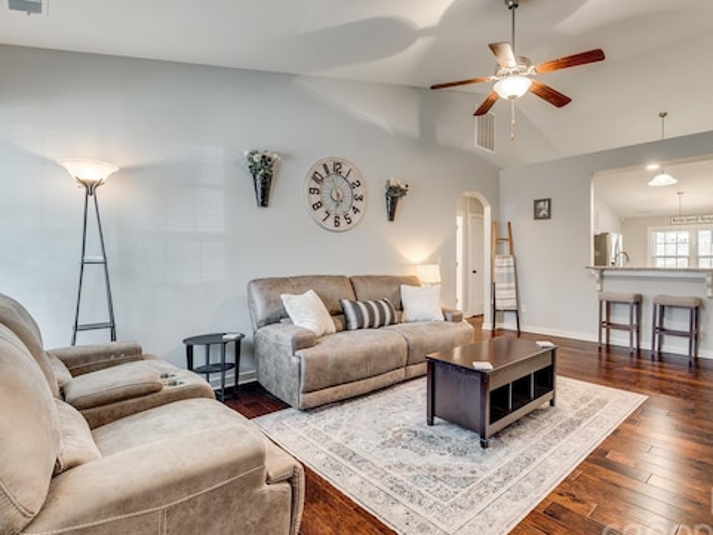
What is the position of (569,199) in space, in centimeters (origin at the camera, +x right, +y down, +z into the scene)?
(304, -97, 529)

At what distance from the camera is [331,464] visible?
234cm

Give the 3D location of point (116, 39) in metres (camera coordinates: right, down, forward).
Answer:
(-1.76, -1.70, 3.04)

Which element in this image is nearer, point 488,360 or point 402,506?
point 402,506

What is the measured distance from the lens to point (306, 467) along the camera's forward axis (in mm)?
2338

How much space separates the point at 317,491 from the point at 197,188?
2743 millimetres

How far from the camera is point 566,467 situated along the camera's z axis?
2141 mm

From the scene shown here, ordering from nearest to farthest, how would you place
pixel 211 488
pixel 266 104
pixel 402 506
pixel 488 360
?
1. pixel 211 488
2. pixel 402 506
3. pixel 488 360
4. pixel 266 104

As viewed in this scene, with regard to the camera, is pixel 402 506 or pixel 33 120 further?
pixel 33 120

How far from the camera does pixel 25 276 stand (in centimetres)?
311

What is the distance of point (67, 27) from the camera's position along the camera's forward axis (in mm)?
2833

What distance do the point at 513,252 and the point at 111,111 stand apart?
5.33 meters

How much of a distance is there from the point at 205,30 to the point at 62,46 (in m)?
1.05

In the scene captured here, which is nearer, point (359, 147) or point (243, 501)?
point (243, 501)

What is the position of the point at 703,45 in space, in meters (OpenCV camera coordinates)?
(3.62, -2.31, 3.72)

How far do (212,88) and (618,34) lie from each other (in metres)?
3.85

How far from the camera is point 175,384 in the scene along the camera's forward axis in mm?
2195

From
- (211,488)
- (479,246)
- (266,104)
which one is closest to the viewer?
(211,488)

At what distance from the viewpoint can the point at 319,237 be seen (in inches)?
171

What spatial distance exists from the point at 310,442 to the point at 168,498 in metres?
1.56

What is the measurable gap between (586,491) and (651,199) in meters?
8.38

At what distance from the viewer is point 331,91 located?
434 cm

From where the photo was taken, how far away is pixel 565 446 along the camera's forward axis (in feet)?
7.73
